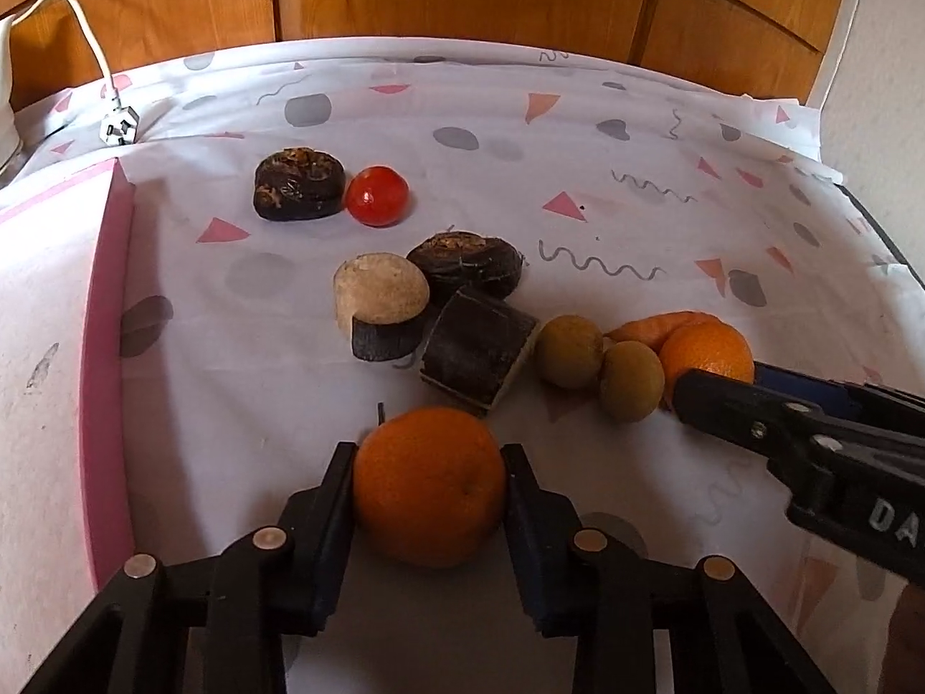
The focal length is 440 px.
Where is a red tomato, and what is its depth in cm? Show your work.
Pixel: (378, 196)
Endpoints: (355, 175), (401, 221)
Span in the image = √((401 − 355)² + (221 − 175)²) = 65 px
Physical span ≈ 3.0 cm
Depth = focal length × physical span ÷ span in the image = 440 × 3.0 ÷ 65 = 20.3 cm
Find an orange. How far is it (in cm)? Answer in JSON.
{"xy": [429, 485], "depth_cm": 9.1}
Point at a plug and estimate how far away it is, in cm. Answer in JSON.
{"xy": [119, 129], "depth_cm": 24.3}
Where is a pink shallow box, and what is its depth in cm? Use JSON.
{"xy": [108, 341], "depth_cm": 12.6}
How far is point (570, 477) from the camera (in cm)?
12.8
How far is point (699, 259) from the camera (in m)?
0.211
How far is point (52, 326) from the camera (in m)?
0.142
